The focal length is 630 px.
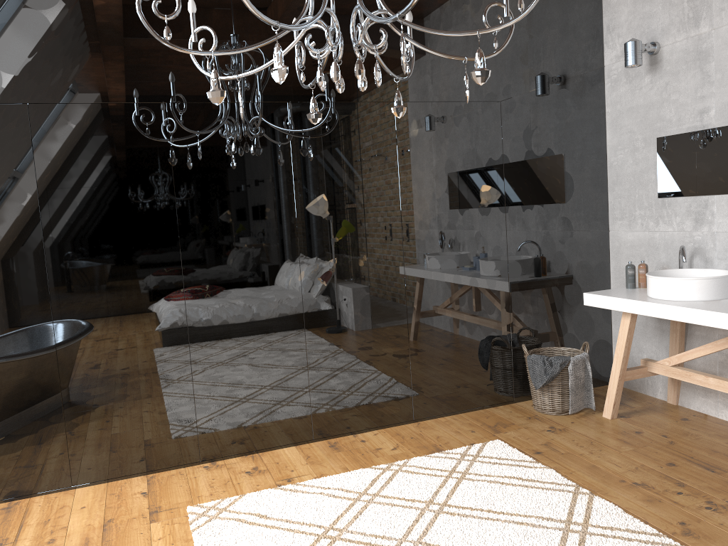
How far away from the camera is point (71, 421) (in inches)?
130

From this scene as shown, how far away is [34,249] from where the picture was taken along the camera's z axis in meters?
3.19

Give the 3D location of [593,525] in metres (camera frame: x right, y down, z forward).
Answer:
(0.95, 1.04, 2.60)

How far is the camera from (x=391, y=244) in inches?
152

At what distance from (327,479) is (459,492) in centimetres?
68

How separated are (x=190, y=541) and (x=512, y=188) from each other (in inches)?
111

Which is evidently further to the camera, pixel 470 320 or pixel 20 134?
pixel 470 320

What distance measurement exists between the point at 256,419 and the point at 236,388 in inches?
8.8

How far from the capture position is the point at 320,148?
3671 millimetres

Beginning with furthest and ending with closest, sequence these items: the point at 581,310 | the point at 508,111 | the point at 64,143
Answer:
the point at 581,310 → the point at 508,111 → the point at 64,143

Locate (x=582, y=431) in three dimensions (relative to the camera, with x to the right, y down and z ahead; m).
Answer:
(1.27, 0.92, 3.67)

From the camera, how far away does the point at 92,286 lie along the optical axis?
130 inches

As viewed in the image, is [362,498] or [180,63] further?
[180,63]

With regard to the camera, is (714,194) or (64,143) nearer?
(64,143)

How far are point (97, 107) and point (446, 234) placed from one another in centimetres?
212

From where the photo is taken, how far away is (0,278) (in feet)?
10.3

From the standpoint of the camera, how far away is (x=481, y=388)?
416 cm

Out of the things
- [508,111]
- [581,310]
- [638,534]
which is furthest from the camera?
[581,310]

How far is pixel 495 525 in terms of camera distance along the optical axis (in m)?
2.65

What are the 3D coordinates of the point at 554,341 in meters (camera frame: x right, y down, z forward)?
(1.31, 0.47, 4.34)

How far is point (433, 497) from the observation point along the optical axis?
2938 millimetres

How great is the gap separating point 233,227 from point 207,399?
3.21 ft

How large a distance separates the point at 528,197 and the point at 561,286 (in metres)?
0.66
